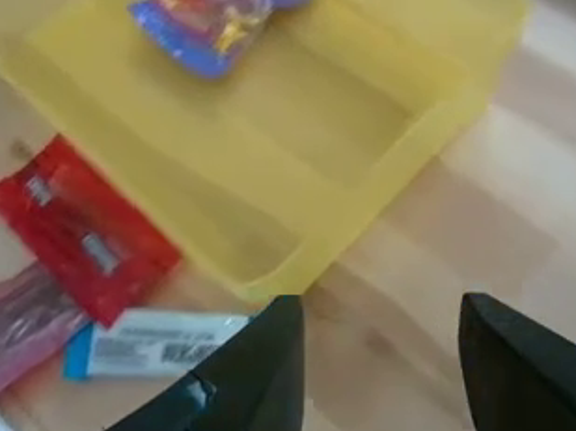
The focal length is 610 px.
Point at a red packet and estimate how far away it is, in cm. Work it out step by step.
Location: (92, 237)
Edge pixels: (45, 265), (116, 194)
Apparent span = √((116 - 45)² + (265 - 194)²) = 100 px
Real span ≈ 4.7 cm
Distance = focal length × real span / apparent span = 610 × 4.7 / 100 = 28.7 cm
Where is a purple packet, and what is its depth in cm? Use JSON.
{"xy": [204, 21], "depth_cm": 33.3}
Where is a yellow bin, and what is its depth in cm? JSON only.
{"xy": [265, 155], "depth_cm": 31.6}
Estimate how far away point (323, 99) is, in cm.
32.7
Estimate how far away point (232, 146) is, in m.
0.32
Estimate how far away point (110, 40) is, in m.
0.35
